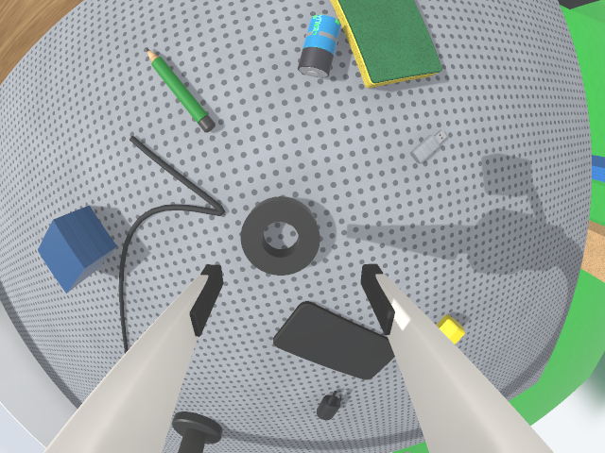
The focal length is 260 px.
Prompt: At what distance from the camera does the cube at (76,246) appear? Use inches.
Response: 7.0in, roughly.

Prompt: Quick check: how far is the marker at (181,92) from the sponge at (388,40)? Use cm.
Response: It's about 17.6cm.

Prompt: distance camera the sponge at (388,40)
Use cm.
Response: 16.2cm.

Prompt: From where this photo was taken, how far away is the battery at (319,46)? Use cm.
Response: Maybe 16.4cm.

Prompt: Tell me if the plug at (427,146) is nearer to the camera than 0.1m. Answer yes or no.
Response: no

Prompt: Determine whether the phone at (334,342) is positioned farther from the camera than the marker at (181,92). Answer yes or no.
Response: yes

